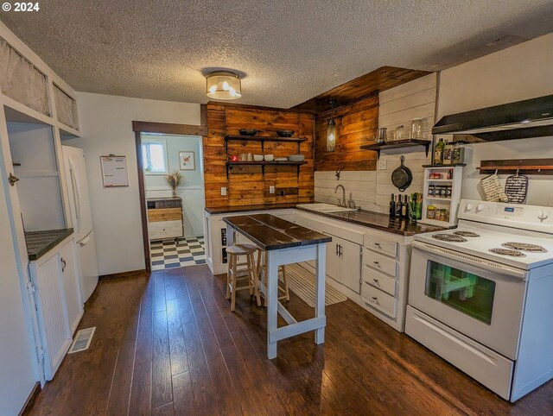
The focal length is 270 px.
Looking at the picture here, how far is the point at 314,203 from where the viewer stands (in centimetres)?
438

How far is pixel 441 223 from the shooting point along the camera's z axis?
242cm

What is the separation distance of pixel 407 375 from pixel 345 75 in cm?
262

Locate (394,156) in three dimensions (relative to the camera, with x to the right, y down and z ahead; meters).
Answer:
(1.33, -0.58, 3.05)

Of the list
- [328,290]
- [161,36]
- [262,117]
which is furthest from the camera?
[262,117]

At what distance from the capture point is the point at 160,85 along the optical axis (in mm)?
2959

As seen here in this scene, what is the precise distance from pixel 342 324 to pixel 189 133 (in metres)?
3.05

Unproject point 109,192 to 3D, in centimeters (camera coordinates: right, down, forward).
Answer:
(-217, -20, 349)

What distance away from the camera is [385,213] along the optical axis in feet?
10.4

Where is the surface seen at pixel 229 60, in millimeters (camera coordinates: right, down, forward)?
(-402, -1257, 2299)

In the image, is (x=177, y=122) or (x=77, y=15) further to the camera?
(x=177, y=122)

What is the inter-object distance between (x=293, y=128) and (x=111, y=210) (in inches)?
113

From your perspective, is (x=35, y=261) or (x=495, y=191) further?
(x=495, y=191)

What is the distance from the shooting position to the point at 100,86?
3.01 m

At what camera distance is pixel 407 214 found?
9.23 ft

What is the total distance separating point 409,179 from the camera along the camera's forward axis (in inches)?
112

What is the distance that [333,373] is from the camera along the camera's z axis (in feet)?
6.21

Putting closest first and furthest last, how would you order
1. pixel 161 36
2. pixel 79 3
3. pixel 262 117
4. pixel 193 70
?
pixel 79 3 < pixel 161 36 < pixel 193 70 < pixel 262 117

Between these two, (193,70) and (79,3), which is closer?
(79,3)

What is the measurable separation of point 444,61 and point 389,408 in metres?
2.69

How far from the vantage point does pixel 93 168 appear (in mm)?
3387

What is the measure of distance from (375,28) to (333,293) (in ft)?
8.37

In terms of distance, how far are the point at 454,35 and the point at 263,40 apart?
1352 millimetres
